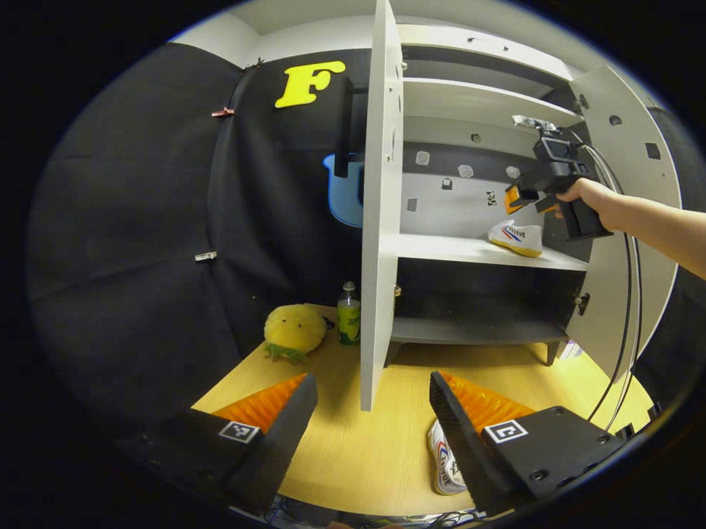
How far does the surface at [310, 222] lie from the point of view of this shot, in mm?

~835 millimetres

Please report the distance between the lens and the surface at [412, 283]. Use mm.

~718 millimetres

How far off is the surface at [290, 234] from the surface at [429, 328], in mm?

~623 millimetres

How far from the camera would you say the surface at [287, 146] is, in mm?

~776 millimetres

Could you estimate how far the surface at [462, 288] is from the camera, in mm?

~672 millimetres

